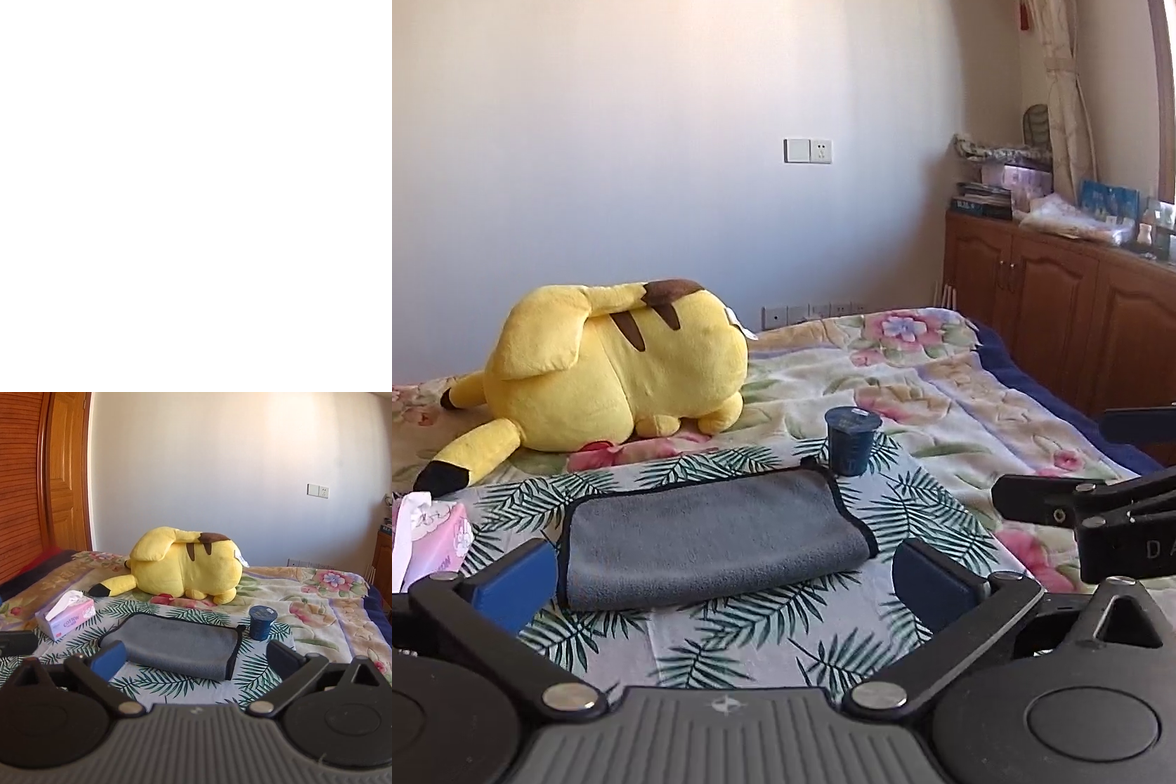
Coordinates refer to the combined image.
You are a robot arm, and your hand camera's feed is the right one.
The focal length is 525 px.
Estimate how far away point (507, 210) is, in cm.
145.1
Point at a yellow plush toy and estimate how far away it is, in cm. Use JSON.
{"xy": [619, 377], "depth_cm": 70.6}
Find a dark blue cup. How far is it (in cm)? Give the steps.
Pixel: (851, 439)
Edges: (853, 406), (853, 476)
Size in pixels = 476 - 406 = 70 px
Real size ≈ 8.4 cm
Depth = focal length * real size / size in pixels = 525 * 8.4 / 70 = 63.0 cm
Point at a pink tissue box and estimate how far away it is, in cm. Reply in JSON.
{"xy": [419, 543], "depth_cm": 41.4}
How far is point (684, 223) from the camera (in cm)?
161.0
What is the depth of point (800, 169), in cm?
160.5
